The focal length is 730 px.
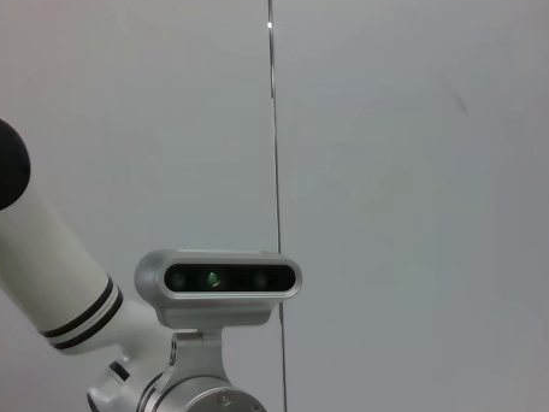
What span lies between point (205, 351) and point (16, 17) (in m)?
0.513

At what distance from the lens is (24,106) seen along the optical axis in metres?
0.795

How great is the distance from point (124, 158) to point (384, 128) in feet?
0.998

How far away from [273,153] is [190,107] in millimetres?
107

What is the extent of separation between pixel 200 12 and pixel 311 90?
0.507 feet

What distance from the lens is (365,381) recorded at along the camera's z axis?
2.756 feet

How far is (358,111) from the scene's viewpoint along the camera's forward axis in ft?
2.841

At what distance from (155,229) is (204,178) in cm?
7.7

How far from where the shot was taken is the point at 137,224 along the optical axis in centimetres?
80.7

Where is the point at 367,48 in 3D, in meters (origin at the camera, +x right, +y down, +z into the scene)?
(0.113, -0.190, 0.873)

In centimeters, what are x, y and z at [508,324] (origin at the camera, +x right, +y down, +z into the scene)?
(28.5, 14.5, 87.6)

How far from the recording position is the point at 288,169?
0.845m

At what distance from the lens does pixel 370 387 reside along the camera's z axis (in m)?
0.840

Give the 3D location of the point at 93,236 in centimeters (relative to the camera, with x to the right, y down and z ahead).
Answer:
(-19.2, 3.3, 79.7)

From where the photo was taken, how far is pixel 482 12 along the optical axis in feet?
2.935

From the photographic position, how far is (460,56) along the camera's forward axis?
889 mm

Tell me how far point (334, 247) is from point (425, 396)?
206mm

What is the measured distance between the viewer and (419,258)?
86.4cm
